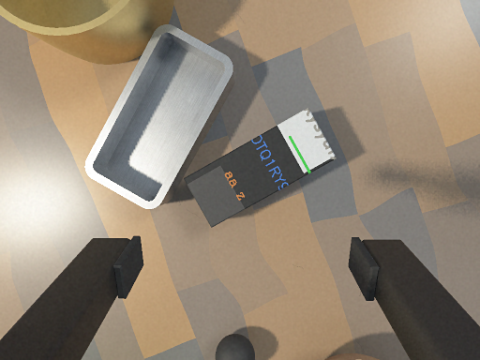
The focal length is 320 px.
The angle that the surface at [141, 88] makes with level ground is 90°.
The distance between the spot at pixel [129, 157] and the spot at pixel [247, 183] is 9.4 centimetres.
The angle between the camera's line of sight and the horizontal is 87°.
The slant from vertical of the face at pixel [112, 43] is 1°.
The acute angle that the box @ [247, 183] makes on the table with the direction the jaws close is 29°.
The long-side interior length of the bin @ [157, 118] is 10.6 centimetres.
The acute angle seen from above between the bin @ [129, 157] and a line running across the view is 61°.
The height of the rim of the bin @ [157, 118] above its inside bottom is 2.2 centimetres.
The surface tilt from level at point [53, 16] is 1°.
